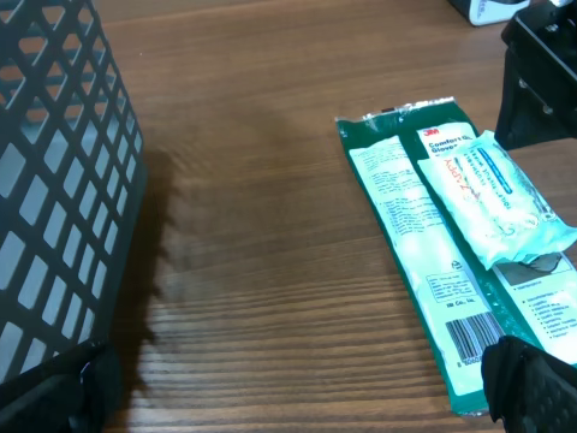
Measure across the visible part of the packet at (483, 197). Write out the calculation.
True size ≈ 6.6 cm
Opposite edges: (457, 222), (517, 167)
Size in pixels = √((517 − 457)² + (222 − 167)²) = 81 px
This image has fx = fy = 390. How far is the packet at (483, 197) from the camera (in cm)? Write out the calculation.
Distance from the camera = focal length × true size / size in pixels = 390 × 6.6 / 81 = 31.8 cm
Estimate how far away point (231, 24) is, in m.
0.583
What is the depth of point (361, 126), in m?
0.411
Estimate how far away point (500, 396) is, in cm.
9.3
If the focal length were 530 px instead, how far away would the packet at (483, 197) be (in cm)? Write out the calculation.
Distance from the camera = focal length × true size / size in pixels = 530 × 6.6 / 81 = 43.2 cm
